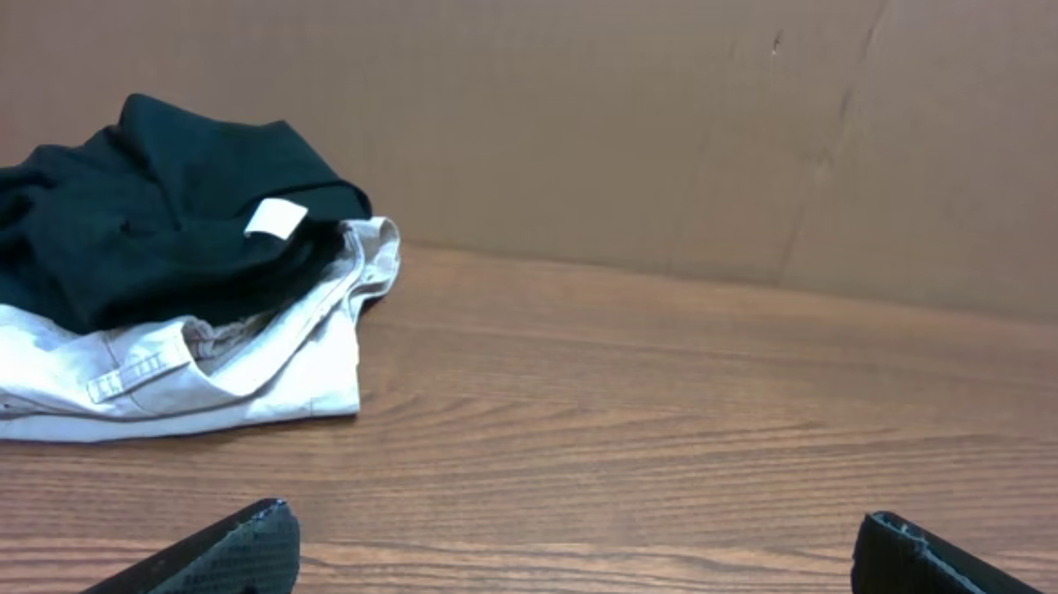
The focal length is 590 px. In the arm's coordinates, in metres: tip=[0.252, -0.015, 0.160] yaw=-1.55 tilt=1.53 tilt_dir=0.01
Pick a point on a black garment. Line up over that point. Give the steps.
Black garment: at (130, 251)
Spot straight below the gripper: below the picture
Offset right in the picture ≈ -0.212 m
Offset up in the picture ≈ 0.201 m
Picture right, in the arm's axes = (cos(yaw), sin(yaw)) = (cos(-1.55), sin(-1.55)) = (0.021, -1.000)
Picture up, in the arm's axes = (-sin(yaw), cos(yaw)) = (1.000, 0.021)
Move = offset right * picture right + offset up * picture up = -0.212 * (0.021, -1.000) + 0.201 * (1.000, 0.021) = (0.197, 0.216) m
Target = tip + move = (0.252, -0.015) + (0.197, 0.216) = (0.449, 0.201) m
Distance to move = sqrt(0.197^2 + 0.216^2) = 0.292 m
Already lined up (within 0.02 m)? 0.292 >= 0.02, so no
